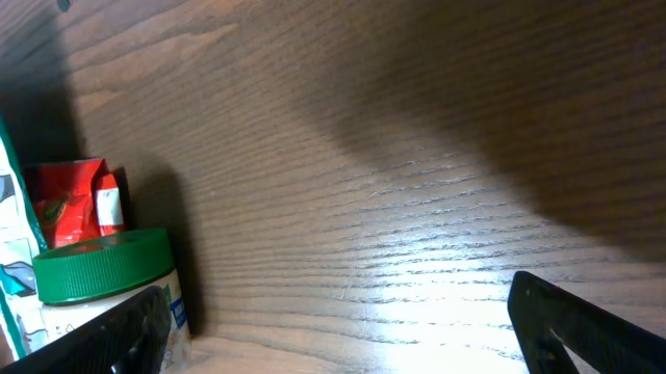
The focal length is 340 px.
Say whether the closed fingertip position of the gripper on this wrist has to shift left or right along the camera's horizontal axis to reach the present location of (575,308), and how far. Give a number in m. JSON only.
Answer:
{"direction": "right", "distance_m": 0.053}

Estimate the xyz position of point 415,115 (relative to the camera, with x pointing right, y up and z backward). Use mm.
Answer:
(34, 28, -135)

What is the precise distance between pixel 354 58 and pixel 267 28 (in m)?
0.048

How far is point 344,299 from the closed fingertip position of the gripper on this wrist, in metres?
0.073

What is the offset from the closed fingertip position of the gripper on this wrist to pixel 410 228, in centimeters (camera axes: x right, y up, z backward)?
(3.5, 1.7, -4.9)

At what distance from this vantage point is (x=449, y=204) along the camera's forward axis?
13.5 cm

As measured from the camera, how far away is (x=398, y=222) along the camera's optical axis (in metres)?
0.146

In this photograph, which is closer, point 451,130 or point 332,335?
point 451,130

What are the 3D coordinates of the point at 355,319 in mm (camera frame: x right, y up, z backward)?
(12, -65, -163)

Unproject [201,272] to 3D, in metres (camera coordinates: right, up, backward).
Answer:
(-0.079, -0.054, -0.208)

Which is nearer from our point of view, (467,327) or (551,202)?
(551,202)

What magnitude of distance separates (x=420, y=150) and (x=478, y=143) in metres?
0.021

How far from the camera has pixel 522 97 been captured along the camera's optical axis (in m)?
0.118

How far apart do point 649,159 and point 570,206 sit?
25mm

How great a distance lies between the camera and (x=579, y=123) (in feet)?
0.366

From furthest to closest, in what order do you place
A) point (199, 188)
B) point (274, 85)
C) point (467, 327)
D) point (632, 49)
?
point (199, 188)
point (274, 85)
point (467, 327)
point (632, 49)

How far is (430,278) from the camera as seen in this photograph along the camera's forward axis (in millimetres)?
143

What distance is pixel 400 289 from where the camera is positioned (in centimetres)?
15.0

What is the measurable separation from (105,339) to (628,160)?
0.503 ft

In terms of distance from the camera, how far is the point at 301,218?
6.62 inches

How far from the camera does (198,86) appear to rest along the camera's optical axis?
0.186 metres

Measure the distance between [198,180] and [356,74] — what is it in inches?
4.42

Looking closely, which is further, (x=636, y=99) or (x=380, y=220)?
(x=380, y=220)

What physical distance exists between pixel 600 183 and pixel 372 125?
0.083 meters

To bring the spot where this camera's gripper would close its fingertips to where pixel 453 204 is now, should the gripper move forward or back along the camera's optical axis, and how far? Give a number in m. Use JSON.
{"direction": "forward", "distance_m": 0.039}

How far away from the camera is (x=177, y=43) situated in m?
0.188

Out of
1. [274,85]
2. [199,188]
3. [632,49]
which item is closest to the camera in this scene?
[632,49]
